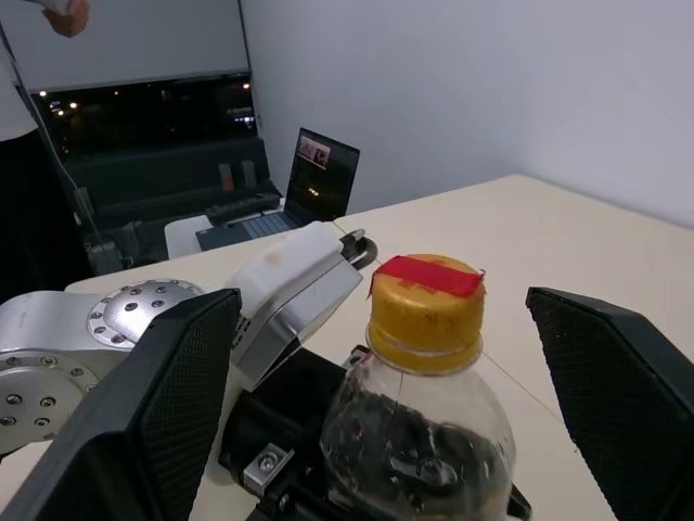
The range from the camera to the yellow cap located at x=425, y=315 is 3.6 inches.
Of the point at x=129, y=379 and the point at x=68, y=411, the one sitting further away is the point at x=68, y=411.
The distance from the yellow cap located at x=425, y=315 to the point at x=68, y=411 is 6.5 inches.
Looking through the camera, the point at x=416, y=487 is about 4.4 inches away.
The vector from the point at x=384, y=352 to the point at x=335, y=467 has a length of 1.7 inches.
